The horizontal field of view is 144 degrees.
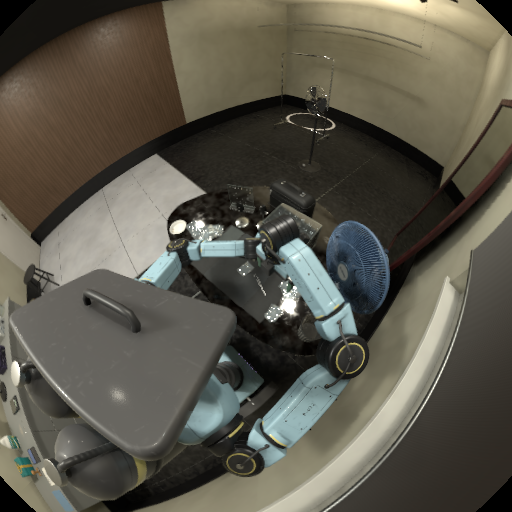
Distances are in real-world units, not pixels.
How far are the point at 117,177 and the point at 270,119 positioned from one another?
3.294m

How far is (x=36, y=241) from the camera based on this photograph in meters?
2.088

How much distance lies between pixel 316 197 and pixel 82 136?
362.0 cm

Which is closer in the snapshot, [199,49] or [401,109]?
[199,49]

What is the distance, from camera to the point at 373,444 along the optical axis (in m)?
0.354

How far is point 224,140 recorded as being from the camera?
10.462ft

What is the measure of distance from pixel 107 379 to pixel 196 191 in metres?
2.592

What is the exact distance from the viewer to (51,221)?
2255mm

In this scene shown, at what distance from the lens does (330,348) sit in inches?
13.56

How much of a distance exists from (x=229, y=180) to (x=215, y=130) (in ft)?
6.075

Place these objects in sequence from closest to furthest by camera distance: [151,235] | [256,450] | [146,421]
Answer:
[146,421], [256,450], [151,235]

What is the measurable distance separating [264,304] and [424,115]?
426.8cm

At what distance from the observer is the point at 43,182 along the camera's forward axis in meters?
1.797

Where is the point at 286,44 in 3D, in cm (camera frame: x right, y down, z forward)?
(72.0, -499.0, 288.6)

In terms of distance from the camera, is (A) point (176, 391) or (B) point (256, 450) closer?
(A) point (176, 391)

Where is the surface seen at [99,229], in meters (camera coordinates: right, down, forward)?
(-2.180, -0.369, 2.232)

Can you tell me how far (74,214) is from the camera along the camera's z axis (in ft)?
8.188

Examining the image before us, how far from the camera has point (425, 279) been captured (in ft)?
3.067

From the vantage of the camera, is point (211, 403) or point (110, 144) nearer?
point (211, 403)

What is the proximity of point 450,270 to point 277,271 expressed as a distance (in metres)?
0.892

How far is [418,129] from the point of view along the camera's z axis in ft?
7.924

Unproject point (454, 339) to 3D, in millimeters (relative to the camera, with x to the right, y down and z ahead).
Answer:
(540, 227, 329)

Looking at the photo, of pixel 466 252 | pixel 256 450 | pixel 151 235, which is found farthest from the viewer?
pixel 151 235
